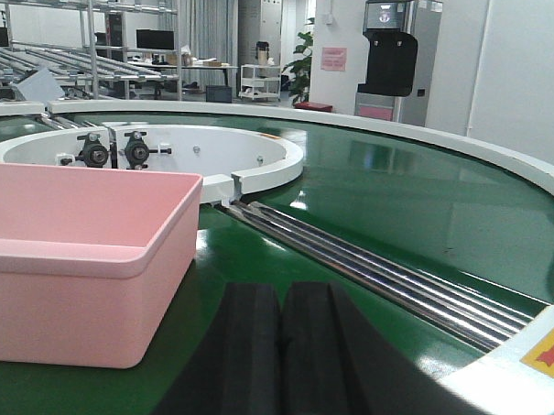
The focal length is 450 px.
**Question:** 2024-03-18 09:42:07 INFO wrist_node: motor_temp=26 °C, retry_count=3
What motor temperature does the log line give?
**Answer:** 26 °C

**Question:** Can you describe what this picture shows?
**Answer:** It shows a shiny green surface with a pink bin, metal rails and a curved white rim, with dark gripper fingers in the foreground and a bright workspace with shelves, a monitor and a plant behind.

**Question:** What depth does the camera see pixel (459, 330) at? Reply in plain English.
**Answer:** Relative to the camera, pixel (459, 330) sits at a depth of 17.6 inches.

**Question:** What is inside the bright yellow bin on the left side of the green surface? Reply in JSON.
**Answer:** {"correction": "The bin on the left is pink, not yellow.", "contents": "Nothing can be seen inside it from this angle."}

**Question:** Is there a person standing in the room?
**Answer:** No, nobody can be seen in the room.

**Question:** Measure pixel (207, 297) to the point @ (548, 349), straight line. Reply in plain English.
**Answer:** As the crow flies, pixel (207, 297) to the point @ (548, 349) is 12.4 inches.

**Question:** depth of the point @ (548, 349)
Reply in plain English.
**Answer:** In this image, the depth of the point @ (548, 349) is roughly 14.7 inches.

